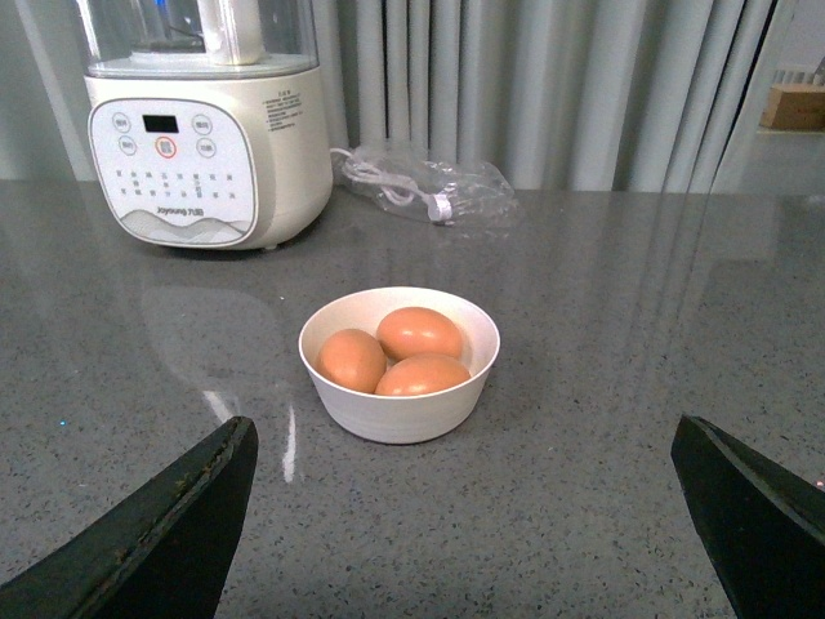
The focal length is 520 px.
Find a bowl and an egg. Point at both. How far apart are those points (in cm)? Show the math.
Bowl: pixel (396, 419), depth ≈ 27.3 cm
Egg: pixel (351, 361), depth ≈ 29.9 cm
Offset in the image plane ≈ 3.9 cm
Depth offset = 29.9 − 27.3 = 2.6 cm
Total distance = √(offset in the image plane² + depth offset²) = √(3.9² + 2.6²) = 4.7 cm
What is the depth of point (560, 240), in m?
0.564
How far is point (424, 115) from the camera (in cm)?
68.2
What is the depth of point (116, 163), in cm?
45.9
